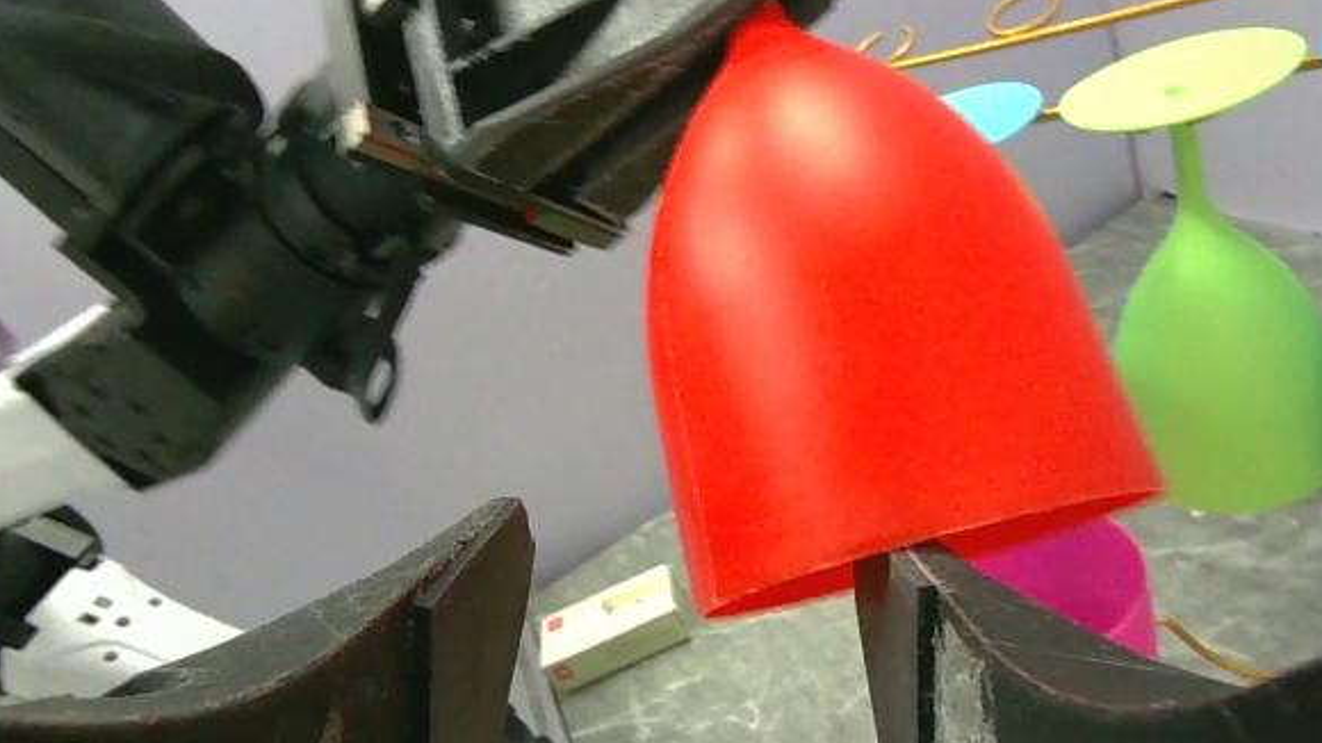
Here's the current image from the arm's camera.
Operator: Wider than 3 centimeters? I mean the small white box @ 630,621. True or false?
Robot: true
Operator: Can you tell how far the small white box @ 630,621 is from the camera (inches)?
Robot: 26.1 inches
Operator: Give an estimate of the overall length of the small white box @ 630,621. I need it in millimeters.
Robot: 111 millimeters
